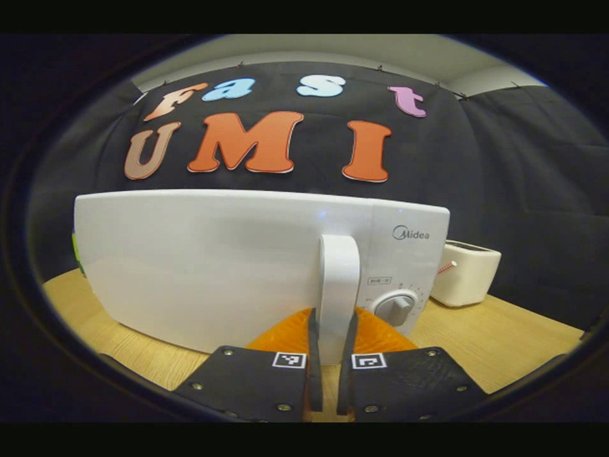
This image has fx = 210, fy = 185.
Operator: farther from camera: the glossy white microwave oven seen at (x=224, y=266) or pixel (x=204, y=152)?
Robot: pixel (x=204, y=152)
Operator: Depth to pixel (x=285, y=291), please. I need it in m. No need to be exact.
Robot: roughly 0.15 m
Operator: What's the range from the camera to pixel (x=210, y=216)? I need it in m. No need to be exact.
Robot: roughly 0.13 m
